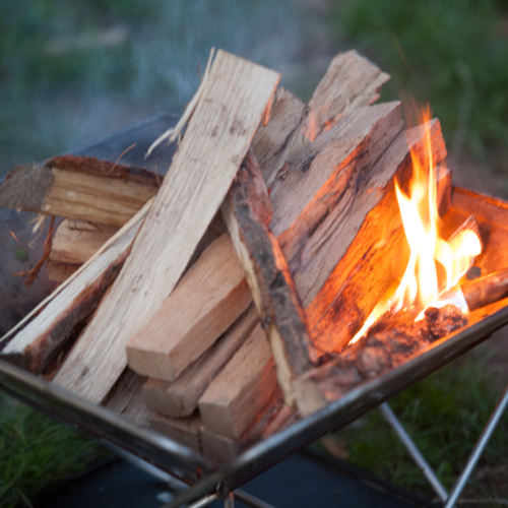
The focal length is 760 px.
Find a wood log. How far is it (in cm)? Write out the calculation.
Pixel: (175, 221)
Edge pixels: (80, 395), (257, 66)
Span in the image = √((257 - 80)² + (395 - 66)²) = 374 px
True span ≈ 31.1 cm
Depth = focal length × true span / span in the image = 760 × 31.1 / 374 = 63.2 cm
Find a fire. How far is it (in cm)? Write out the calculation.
Pixel: (425, 242)
Edge pixels: (417, 319), (429, 110)
Span in the image = √((429 - 417)² + (319 - 110)²) = 209 px
True span ≈ 18.9 cm
Depth = focal length × true span / span in the image = 760 × 18.9 / 209 = 68.7 cm
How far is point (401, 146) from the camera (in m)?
0.71
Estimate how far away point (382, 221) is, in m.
0.68
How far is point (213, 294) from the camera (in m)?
0.60
